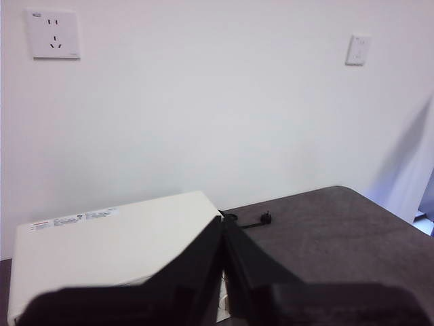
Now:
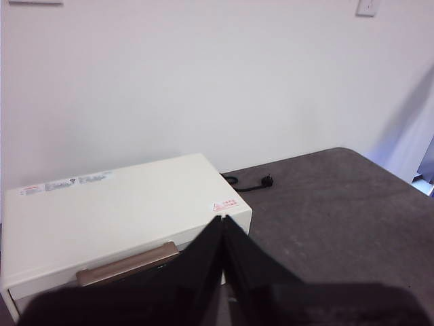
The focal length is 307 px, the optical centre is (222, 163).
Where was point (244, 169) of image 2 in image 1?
[244, 206]
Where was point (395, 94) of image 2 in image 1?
[389, 134]
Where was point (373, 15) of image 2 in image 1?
[362, 64]
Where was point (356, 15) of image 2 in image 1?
[345, 64]
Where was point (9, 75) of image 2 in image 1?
[27, 119]
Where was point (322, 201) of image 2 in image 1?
[320, 238]
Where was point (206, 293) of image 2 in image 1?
on the gripper
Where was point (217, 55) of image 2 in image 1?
[217, 101]
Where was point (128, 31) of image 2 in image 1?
[136, 81]
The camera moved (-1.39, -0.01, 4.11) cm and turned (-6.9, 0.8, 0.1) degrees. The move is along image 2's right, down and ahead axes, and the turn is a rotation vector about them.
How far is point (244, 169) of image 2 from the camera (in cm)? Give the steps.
Match in image 1: (244, 206)
Lens distortion: small
With the camera's turn undone = (244, 206) rotated by (6.9, -0.8, -0.1) degrees = (240, 169)
Disparity in x = 240 - 244 = -4 px, too small to triangulate
Estimated depth ≈ 102.2 cm
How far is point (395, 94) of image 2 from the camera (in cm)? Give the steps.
Match in image 1: (389, 134)
Lens distortion: small
With the camera's turn undone = (389, 134) rotated by (6.9, -0.8, -0.1) degrees = (386, 96)
Disparity in x = 386 - 395 = -9 px, too small to triangulate
Estimated depth ≈ 119.2 cm
